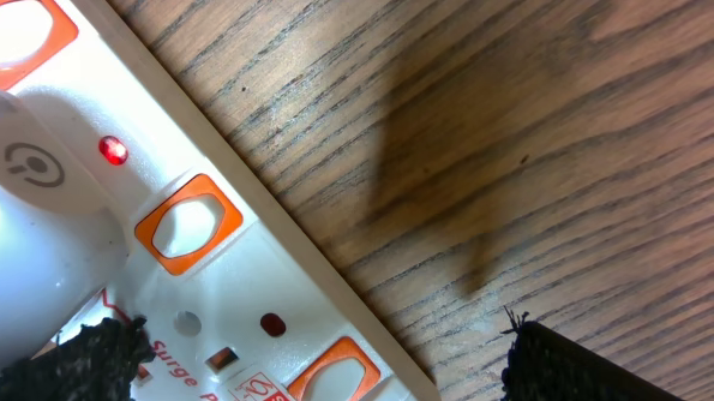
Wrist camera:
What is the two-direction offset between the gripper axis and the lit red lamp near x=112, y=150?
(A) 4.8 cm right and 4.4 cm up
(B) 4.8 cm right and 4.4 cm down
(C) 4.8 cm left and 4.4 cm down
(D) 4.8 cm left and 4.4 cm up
D
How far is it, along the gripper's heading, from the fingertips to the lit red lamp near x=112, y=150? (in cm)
1.2 cm
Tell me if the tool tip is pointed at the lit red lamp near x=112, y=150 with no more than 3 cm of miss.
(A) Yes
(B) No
B
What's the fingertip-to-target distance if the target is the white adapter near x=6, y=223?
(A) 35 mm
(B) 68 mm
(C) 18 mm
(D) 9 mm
B
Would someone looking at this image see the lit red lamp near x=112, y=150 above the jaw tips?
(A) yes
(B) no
A
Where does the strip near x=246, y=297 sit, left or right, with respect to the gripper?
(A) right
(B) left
B
